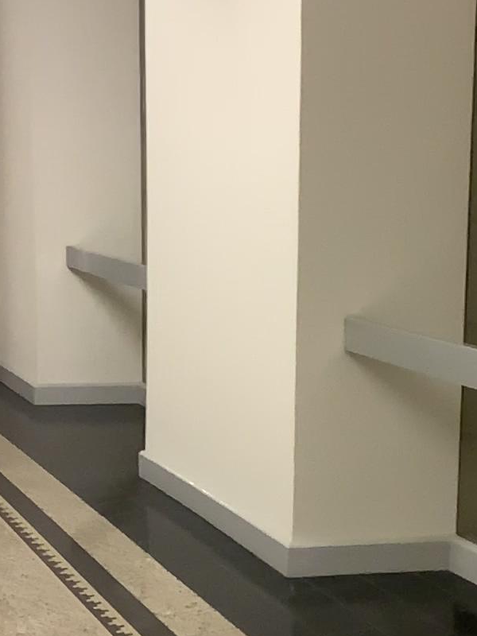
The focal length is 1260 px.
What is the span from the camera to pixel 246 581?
452cm

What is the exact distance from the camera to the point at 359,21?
4394 mm

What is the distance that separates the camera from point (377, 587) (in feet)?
14.6

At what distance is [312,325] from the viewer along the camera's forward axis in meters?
4.51

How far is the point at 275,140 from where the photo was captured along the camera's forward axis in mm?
4555

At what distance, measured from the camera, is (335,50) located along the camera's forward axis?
4.41 meters
